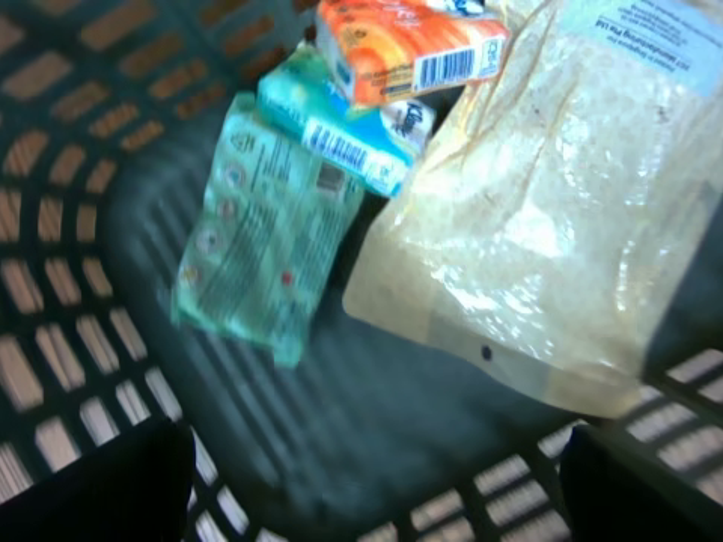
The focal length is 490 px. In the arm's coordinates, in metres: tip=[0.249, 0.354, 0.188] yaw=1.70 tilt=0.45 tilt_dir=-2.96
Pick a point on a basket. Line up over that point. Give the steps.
Basket: pixel (61, 97)
Going straight down, the gripper lands at: (377, 332)
Gap right in the picture ≈ -0.121 m
Gap up in the picture ≈ 0.099 m
Picture right, in the arm's axes = (cos(yaw), sin(yaw)) = (cos(1.70), sin(1.70)) = (-0.129, 0.992)
Picture up, in the arm's axes = (-sin(yaw), cos(yaw)) = (-0.992, -0.129)
Move = gap right · picture right + gap up · picture up = -0.121 · (-0.129, 0.992) + 0.099 · (-0.992, -0.129) = (-0.083, -0.133) m
New position = tip + move = (0.249, 0.354) + (-0.083, -0.133) = (0.166, 0.221) m
Distance to move = √((-0.083)² + (-0.133)²) = 0.157 m
Lined up before moving (within 0.02 m)? 0.157 ≥ 0.02, so no
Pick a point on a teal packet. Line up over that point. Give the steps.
Teal packet: pixel (282, 200)
Going straight down, the gripper lands at: (377, 332)
Gap right in the picture ≈ -0.047 m
Gap up in the picture ≈ 0.068 m
Picture right, in the arm's axes = (cos(yaw), sin(yaw)) = (cos(1.70), sin(1.70)) = (-0.129, 0.992)
Picture up, in the arm's axes = (-sin(yaw), cos(yaw)) = (-0.992, -0.129)
Move = gap right · picture right + gap up · picture up = -0.047 · (-0.129, 0.992) + 0.068 · (-0.992, -0.129) = (-0.061, -0.055) m
New position = tip + move = (0.249, 0.354) + (-0.061, -0.055) = (0.188, 0.299) m
Distance to move = √((-0.061)² + (-0.055)²) = 0.082 m
Lined up before moving (within 0.02 m)? 0.082 ≥ 0.02, so no
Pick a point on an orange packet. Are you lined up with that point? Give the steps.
Orange packet: pixel (405, 47)
Going straight down, the gripper lands at: (377, 332)
Gap right in the picture ≈ 0.012 m
Gap up in the picture ≈ 0.128 m
Picture right, in the arm's axes = (cos(yaw), sin(yaw)) = (cos(1.70), sin(1.70)) = (-0.129, 0.992)
Picture up, in the arm's axes = (-sin(yaw), cos(yaw)) = (-0.992, -0.129)
Move = gap right · picture right + gap up · picture up = 0.012 · (-0.129, 0.992) + 0.128 · (-0.992, -0.129) = (-0.129, -0.005) m
New position = tip + move = (0.249, 0.354) + (-0.129, -0.005) = (0.120, 0.349) m
Distance to move = √((-0.129)² + (-0.005)²) = 0.129 m
Lined up (within 0.02 m)? 0.129 ≥ 0.02, so no
